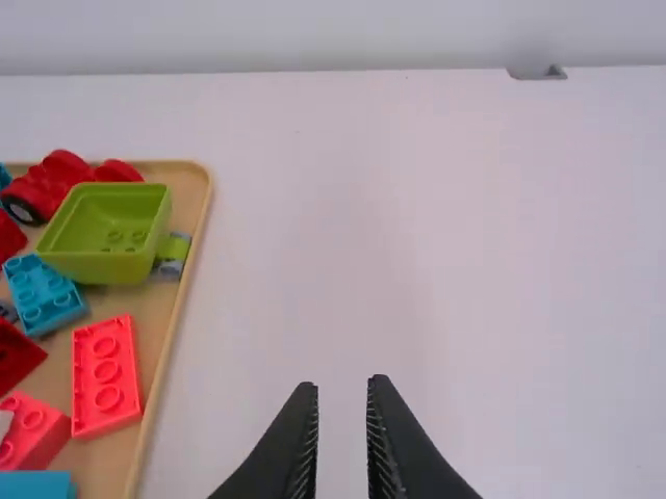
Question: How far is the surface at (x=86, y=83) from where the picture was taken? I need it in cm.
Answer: about 46.1 centimetres

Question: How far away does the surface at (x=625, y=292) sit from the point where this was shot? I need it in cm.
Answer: about 27.1 centimetres

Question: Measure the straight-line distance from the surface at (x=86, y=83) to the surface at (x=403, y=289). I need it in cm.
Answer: about 44.1 centimetres

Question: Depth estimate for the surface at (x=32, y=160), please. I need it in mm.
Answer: about 366 millimetres

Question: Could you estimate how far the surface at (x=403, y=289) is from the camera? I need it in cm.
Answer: about 27.3 centimetres

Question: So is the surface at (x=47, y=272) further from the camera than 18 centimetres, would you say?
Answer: yes

